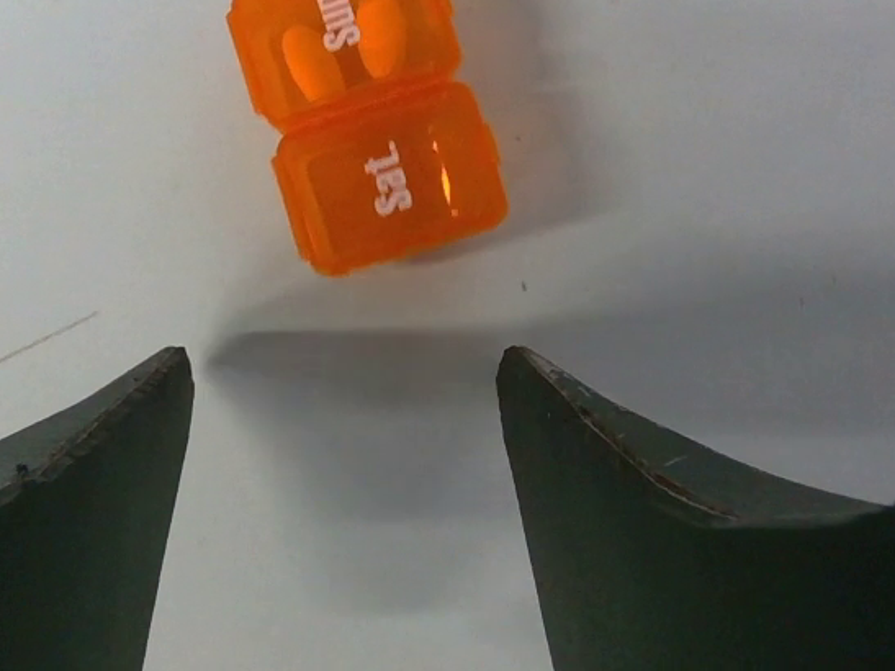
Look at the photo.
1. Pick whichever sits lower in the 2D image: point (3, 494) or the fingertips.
point (3, 494)
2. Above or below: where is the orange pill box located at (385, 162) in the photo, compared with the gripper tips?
above
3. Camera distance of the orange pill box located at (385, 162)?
12.9cm
